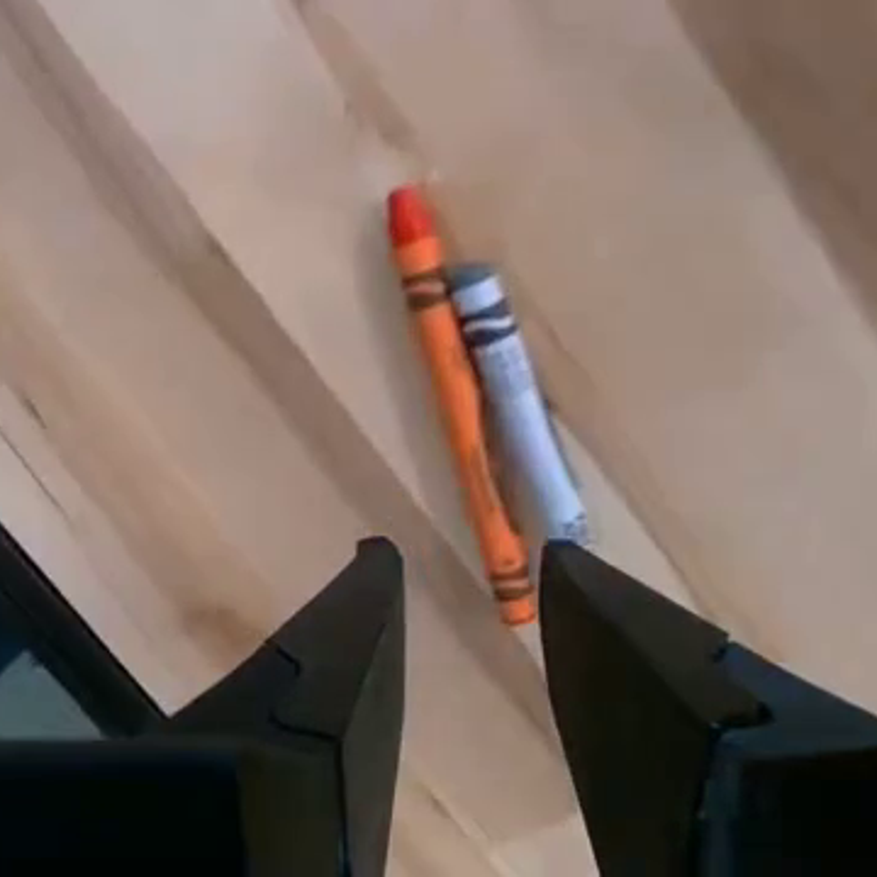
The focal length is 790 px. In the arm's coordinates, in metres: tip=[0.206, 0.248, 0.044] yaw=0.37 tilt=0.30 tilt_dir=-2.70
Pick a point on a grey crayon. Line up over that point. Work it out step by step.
Grey crayon: pixel (520, 403)
Spot straight below the gripper: (534, 455)
Gap right in the image ≈ -0.003 m
Gap up in the image ≈ 0.010 m
Image right, in the arm's axes = (cos(yaw), sin(yaw)) = (cos(0.37), sin(0.37)) = (0.932, 0.362)
Image up, in the arm's axes = (-sin(yaw), cos(yaw)) = (-0.362, 0.932)
Move = gap right × image right + gap up × image up = -0.003 × (0.932, 0.362) + 0.010 × (-0.362, 0.932) = (-0.006, 0.008) m
New position = tip + move = (0.206, 0.248) + (-0.006, 0.008) = (0.200, 0.256) m
Length of the move = √((-0.006)² + 0.008²) = 0.010 m
Lined up to begin with (within 0.02 m)? 0.010 < 0.02, so yes
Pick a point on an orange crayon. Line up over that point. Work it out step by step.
Orange crayon: pixel (454, 403)
Spot straight below the gripper: (534, 455)
Gap right in the image ≈ -0.015 m
Gap up in the image ≈ 0.008 m
Image right, in the arm's axes = (cos(yaw), sin(yaw)) = (cos(0.37), sin(0.37)) = (0.932, 0.362)
Image up, in the arm's axes = (-sin(yaw), cos(yaw)) = (-0.362, 0.932)
Move = gap right × image right + gap up × image up = -0.015 × (0.932, 0.362) + 0.008 × (-0.362, 0.932) = (-0.017, 0.002) m
New position = tip + move = (0.206, 0.248) + (-0.017, 0.002) = (0.189, 0.250) m
Length of the move = √((-0.017)² + 0.002²) = 0.017 m
Lined up to begin with (within 0.02 m)? 0.017 < 0.02, so yes
